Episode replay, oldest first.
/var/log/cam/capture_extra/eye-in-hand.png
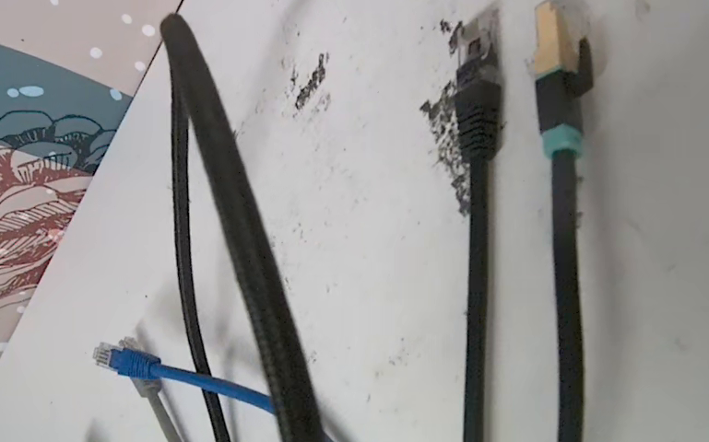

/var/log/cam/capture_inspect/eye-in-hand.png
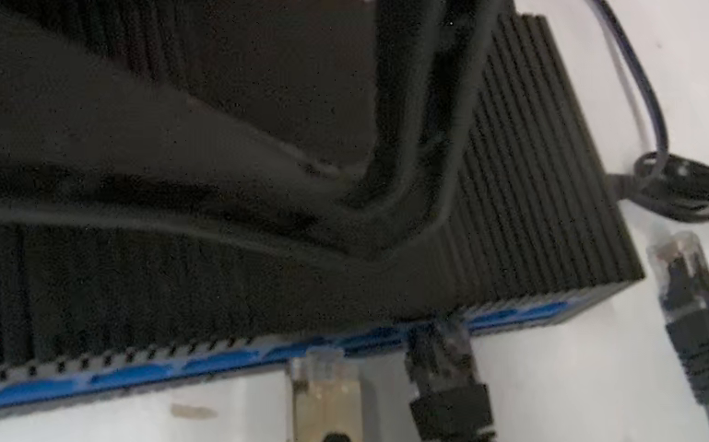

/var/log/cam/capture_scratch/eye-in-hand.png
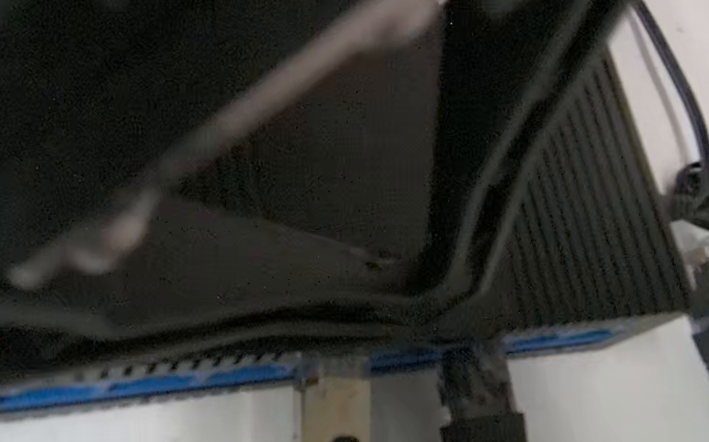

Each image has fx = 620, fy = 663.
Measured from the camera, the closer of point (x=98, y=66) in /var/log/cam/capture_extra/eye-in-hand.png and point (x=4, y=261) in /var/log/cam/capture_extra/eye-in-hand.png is point (x=98, y=66) in /var/log/cam/capture_extra/eye-in-hand.png.
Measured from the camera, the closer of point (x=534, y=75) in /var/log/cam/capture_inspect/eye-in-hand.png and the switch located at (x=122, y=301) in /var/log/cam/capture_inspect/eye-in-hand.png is the switch located at (x=122, y=301) in /var/log/cam/capture_inspect/eye-in-hand.png.
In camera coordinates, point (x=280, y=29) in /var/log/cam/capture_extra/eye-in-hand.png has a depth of 31.0 cm.
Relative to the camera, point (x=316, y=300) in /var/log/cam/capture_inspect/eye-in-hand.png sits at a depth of 10.1 cm.
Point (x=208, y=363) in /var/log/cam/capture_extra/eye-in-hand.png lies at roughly 31.1 cm from the camera.
